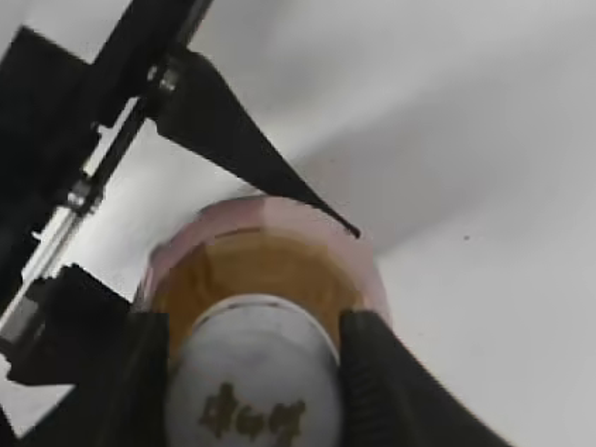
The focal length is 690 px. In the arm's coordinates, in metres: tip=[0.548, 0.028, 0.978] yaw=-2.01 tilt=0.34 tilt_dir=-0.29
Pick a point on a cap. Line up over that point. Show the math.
Cap: at (253, 425)
Where the gripper would land: (256, 364)
Offset right in the image ≈ 0.000 m
Offset up in the image ≈ -0.007 m
Image right, in the arm's axes = (cos(yaw), sin(yaw)) = (cos(-2.01), sin(-2.01)) = (-0.425, -0.905)
Image up, in the arm's axes = (-sin(yaw), cos(yaw)) = (0.905, -0.425)
Move = offset right × image right + offset up × image up = 0.000 × (-0.425, -0.905) + (-0.007) × (0.905, -0.425) = (-0.006, 0.003) m
New position = tip + move = (0.548, 0.028) + (-0.006, 0.003) = (0.542, 0.031) m
Distance to move = √((-0.006)² + 0.003²) = 0.007 m
Lined up before moving (within 0.02 m)? 0.007 < 0.02, so yes
